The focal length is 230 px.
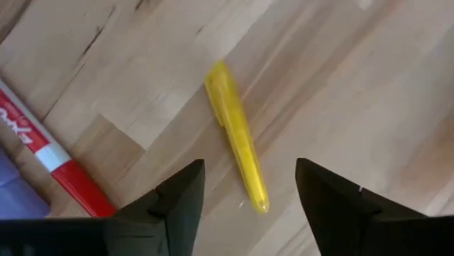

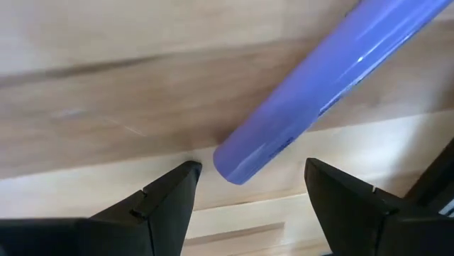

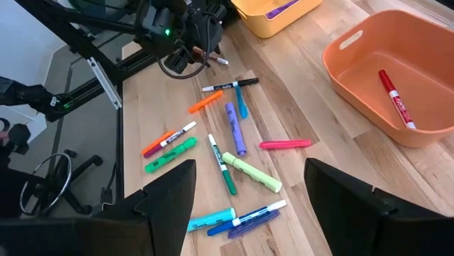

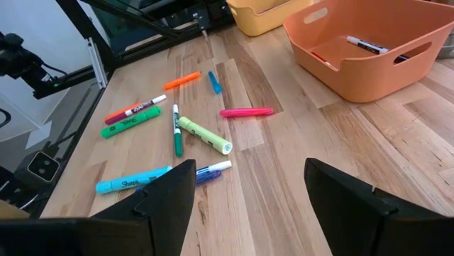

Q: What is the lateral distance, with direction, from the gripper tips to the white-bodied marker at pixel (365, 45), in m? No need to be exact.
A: right 0.22 meters
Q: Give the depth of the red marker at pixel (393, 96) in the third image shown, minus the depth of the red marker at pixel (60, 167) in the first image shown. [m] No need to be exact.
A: 0.25 meters
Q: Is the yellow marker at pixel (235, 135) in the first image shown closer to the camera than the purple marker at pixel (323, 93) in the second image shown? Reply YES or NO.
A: NO
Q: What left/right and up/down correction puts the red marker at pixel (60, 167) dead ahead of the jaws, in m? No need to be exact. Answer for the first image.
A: left 0.10 meters, down 0.00 meters
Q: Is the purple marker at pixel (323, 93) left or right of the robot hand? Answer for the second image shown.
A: right
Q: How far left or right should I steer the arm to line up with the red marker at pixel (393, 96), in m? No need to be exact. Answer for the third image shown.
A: right 0.25 meters
